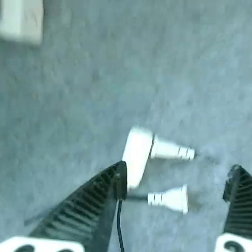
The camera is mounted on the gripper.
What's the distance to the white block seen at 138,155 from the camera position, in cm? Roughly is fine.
Maybe 22 cm.
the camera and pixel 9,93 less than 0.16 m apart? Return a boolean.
false
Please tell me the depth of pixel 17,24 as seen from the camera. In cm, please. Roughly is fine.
It's about 21 cm away.
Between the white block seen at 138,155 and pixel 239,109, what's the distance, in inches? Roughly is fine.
4 in or so.
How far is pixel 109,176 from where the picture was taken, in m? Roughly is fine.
Somewhere near 0.12 m.
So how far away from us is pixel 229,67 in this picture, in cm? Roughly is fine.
About 20 cm from the camera.
